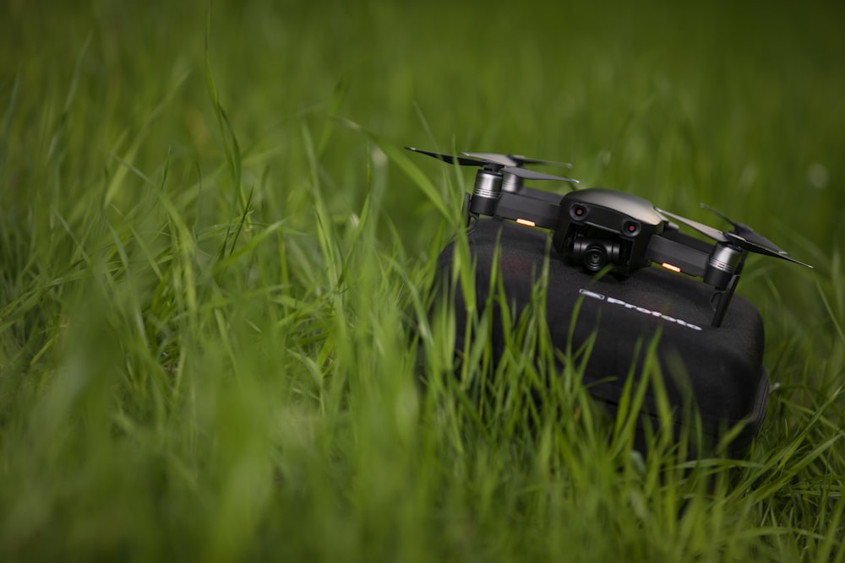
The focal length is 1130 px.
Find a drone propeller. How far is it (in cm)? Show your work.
Pixel: (493, 165)
Opposite edges: (406, 147), (576, 182)
Size in the image = sqrt((576 - 406)^2 + (182 - 147)^2) = 174 px
Actual size ≈ 12.3 cm
Distance = focal length * actual size / size in the image = 1130 * 12.3 / 174 = 79.9 cm
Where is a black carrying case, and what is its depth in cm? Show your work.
Pixel: (631, 325)
Opposite edges: (451, 244), (765, 396)
Size in the image = sqrt((765 - 451)^2 + (396 - 244)^2) = 349 px
Actual size ≈ 22.4 cm
Distance = focal length * actual size / size in the image = 1130 * 22.4 / 349 = 72.5 cm
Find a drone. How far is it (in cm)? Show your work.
Pixel: (612, 224)
Opposite edges: (406, 147), (808, 265)
Size in the image = sqrt((808 - 406)^2 + (265 - 147)^2) = 419 px
Actual size ≈ 27.8 cm
Distance = focal length * actual size / size in the image = 1130 * 27.8 / 419 = 75.0 cm
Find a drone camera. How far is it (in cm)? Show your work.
Pixel: (595, 252)
Opposite edges: (572, 250), (621, 254)
Size in the image = sqrt((621 - 572)^2 + (254 - 250)^2) = 49 px
Actual size ≈ 3.3 cm
Distance = focal length * actual size / size in the image = 1130 * 3.3 / 49 = 76.1 cm
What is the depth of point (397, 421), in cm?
66.8
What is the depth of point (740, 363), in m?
0.700
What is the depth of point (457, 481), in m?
0.669
